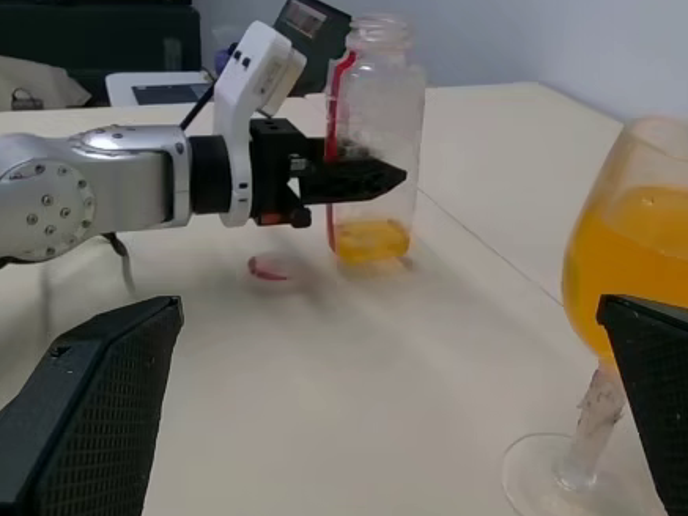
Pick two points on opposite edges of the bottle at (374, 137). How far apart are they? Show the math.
Actual size ≈ 16.2 cm
Endpoints: (371, 262), (378, 15)
Size in the image = sqrt((378 - 371)^2 + (262 - 15)^2) = 247 px
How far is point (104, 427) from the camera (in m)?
0.072
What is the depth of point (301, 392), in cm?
32.7
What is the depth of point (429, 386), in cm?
33.8
